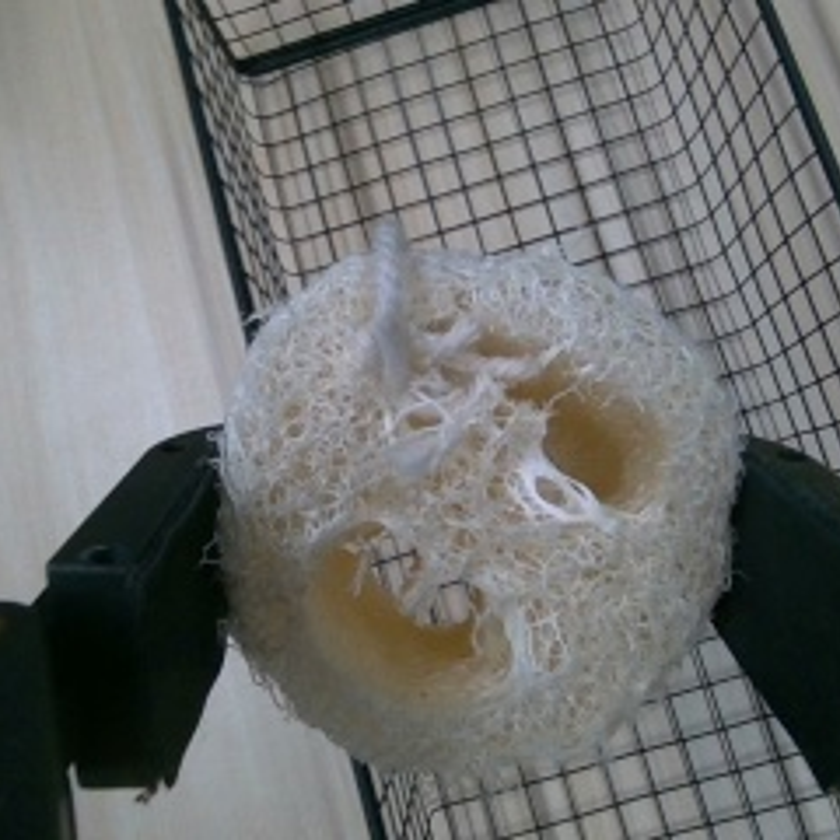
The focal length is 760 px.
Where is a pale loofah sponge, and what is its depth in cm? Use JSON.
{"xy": [481, 446], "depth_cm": 7.1}
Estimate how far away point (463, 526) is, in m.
0.071
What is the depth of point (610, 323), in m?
0.069
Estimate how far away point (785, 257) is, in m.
0.253
